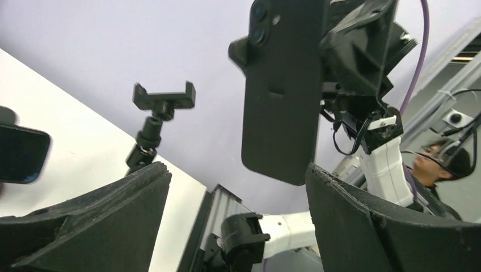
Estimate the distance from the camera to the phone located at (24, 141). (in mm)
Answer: 324 millimeters
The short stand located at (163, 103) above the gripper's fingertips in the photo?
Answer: yes
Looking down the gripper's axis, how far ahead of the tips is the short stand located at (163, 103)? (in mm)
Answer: 134 millimeters
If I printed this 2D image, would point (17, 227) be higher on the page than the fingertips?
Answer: no
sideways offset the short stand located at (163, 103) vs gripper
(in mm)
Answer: left: 93 millimeters
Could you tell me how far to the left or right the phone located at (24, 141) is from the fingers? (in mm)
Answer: left: 290 millimeters
